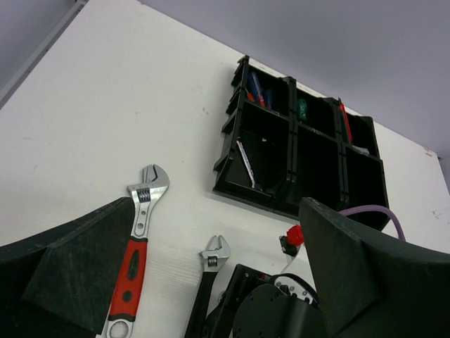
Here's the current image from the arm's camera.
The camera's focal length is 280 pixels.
Operator: Which one, the silver spanner at pixel (245,161) or the red-handled wrench at pixel (131,265), is closer to the gripper's fingertips?
Robot: red-handled wrench
Operator: Looking from the silver spanner at pixel (245,161) in the image, is the black-handled wrench at pixel (205,285) up or down?
Robot: down
Operator: Need to move the gripper away from the black-handled wrench at pixel (205,285) — which way sideways should it go?
Robot: right
